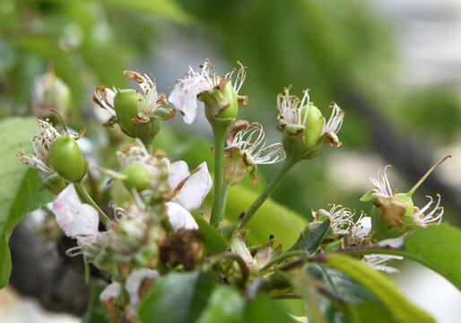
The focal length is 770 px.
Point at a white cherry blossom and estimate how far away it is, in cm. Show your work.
Location: (200, 86)
Endpoints: (172, 103), (242, 65)
Apparent size = sqrt((242 - 172)^2 + (103 - 65)^2) = 80 px
Actual size ≈ 1.3 cm
Distance = focal length * actual size / apparent size = 770 * 1.3 / 80 = 12.5 cm
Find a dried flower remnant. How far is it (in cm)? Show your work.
Location: (403, 203)
Endpoints: (366, 193), (442, 213)
Apparent size = sqrt((442 - 366)^2 + (213 - 193)^2) = 79 px
Actual size ≈ 1.3 cm
Distance = focal length * actual size / apparent size = 770 * 1.3 / 79 = 12.7 cm
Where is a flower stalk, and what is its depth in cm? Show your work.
Location: (218, 174)
Endpoints: (217, 227), (219, 121)
Apparent size = sqrt((219 - 217)^2 + (227 - 121)^2) = 106 px
Actual size ≈ 1.8 cm
Distance = focal length * actual size / apparent size = 770 * 1.8 / 106 = 13.1 cm
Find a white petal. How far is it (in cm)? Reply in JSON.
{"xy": [74, 213], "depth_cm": 12.0}
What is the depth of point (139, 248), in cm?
11.2
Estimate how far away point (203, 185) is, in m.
0.12
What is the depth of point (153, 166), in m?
0.12
